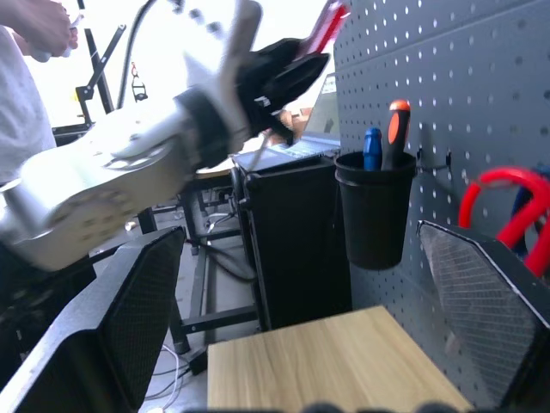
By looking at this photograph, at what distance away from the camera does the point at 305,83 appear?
260 millimetres

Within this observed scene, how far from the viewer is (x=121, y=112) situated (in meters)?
0.21

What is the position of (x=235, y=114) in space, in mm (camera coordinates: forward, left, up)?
(222, 23, 60)

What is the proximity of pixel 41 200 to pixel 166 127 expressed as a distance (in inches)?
3.07

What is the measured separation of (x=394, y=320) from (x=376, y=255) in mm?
234

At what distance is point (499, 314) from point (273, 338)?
50.2 centimetres

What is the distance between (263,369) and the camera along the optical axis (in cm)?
47.1

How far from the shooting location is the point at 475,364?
3.05 inches

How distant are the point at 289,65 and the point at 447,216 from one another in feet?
0.73

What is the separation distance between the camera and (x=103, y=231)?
203mm

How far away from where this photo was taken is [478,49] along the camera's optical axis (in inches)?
10.54

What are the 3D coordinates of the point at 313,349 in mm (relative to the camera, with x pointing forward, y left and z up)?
(495, -61, -211)

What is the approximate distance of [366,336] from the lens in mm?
505

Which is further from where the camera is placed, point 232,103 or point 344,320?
point 344,320

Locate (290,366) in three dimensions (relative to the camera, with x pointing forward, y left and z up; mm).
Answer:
(469, -26, -224)

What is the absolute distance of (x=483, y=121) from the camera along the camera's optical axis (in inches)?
10.79

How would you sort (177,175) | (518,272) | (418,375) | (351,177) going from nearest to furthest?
1. (518,272)
2. (177,175)
3. (351,177)
4. (418,375)

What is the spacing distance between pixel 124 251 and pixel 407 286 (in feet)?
1.49

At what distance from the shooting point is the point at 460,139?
303 mm

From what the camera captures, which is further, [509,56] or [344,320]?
[344,320]

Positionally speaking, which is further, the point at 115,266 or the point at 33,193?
the point at 33,193

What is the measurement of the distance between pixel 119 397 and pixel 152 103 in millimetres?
182

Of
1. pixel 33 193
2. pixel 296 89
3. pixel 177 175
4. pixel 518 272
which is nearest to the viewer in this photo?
pixel 518 272
